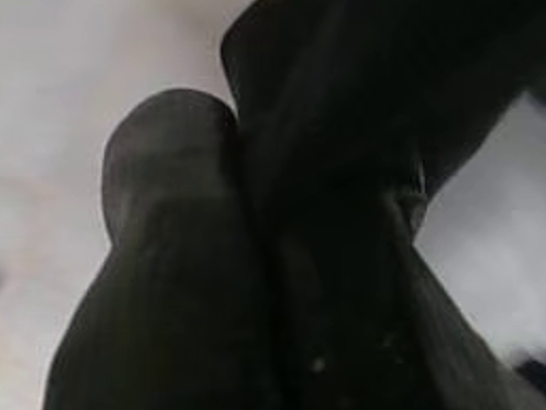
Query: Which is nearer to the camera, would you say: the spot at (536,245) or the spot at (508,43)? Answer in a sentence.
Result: The spot at (508,43) is nearer.
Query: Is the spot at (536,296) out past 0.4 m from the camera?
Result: Yes
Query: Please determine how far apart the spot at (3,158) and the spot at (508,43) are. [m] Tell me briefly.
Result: About 0.572 m, straight-line.
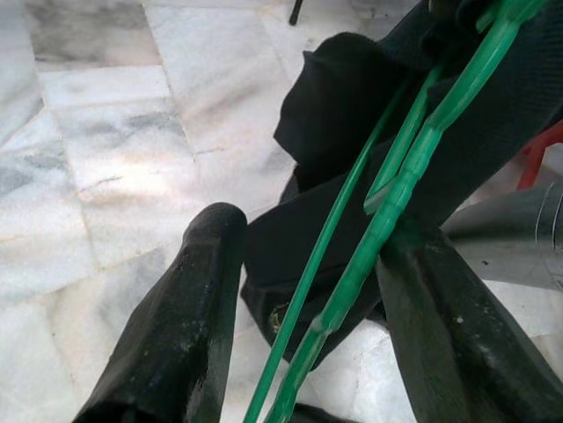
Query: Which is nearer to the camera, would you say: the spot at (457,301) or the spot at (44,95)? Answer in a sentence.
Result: The spot at (457,301) is nearer.
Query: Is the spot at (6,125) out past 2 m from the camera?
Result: No
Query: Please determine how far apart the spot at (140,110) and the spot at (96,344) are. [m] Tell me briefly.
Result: About 0.560 m, straight-line.
